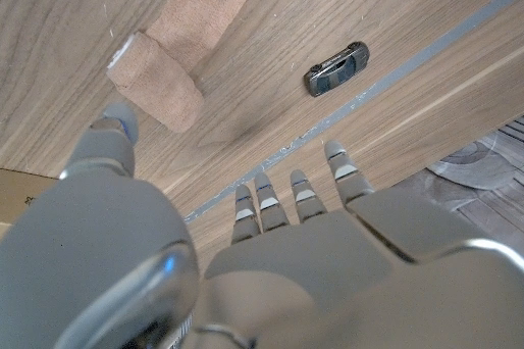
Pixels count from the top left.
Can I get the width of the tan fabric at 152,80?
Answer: 50mm.
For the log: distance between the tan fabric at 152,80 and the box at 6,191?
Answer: 231mm.
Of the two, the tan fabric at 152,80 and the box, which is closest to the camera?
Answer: The tan fabric.
